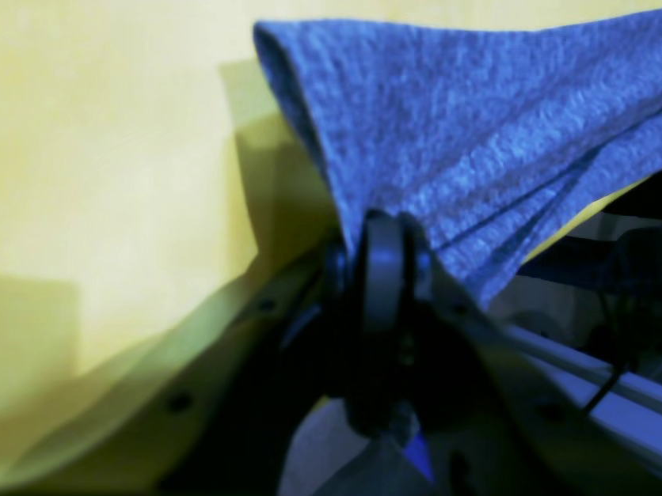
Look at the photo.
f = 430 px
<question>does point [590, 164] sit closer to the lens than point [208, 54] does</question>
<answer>No.</answer>
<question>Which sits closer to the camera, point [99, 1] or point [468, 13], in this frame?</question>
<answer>Of point [99, 1] and point [468, 13], the lower depth value goes to point [99, 1].</answer>
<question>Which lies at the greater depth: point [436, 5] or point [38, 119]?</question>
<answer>Measured from the camera, the farther of point [436, 5] and point [38, 119] is point [436, 5].</answer>
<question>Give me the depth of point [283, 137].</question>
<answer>Point [283, 137] sits 11.7 cm from the camera.</answer>
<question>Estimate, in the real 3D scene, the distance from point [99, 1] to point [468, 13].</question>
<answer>Point [99, 1] and point [468, 13] are 10.4 cm apart.</answer>
